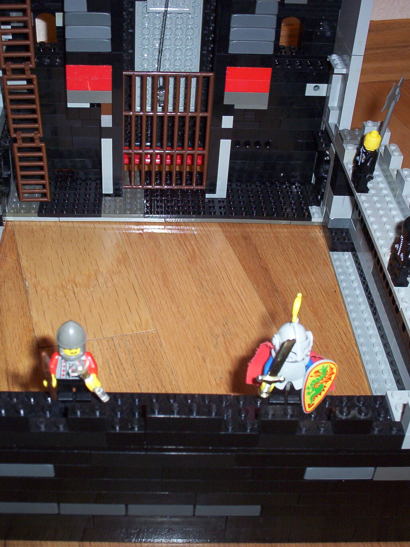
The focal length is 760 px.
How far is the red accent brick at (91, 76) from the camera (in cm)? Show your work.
Edge pixels: (66, 77), (111, 77)
True size ~ 3.2 cm
Size in the image = 111 - 66 = 45 px
Distance from the camera = focal length * true size / size in the image = 760 * 3.2 / 45 = 54.0 cm
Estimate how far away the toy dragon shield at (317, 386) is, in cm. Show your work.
Edge pixels: (332, 360), (304, 412)
True size ~ 2.5 cm
Size in the image = sqrt((332 - 304)**2 + (412 - 360)**2) = 59 px
Distance from the camera = focal length * true size / size in the image = 760 * 2.5 / 59 = 32.2 cm
